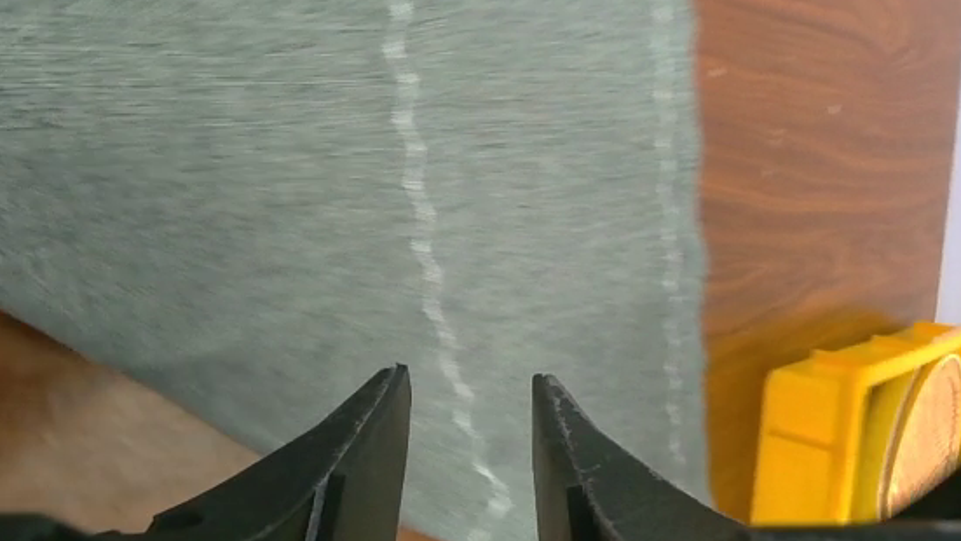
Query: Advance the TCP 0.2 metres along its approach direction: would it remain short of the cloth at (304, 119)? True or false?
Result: False
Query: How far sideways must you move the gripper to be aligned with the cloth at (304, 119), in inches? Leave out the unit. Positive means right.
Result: -2.0
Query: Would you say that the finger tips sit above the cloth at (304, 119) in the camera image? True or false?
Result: False
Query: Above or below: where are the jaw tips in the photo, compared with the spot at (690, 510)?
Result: Above
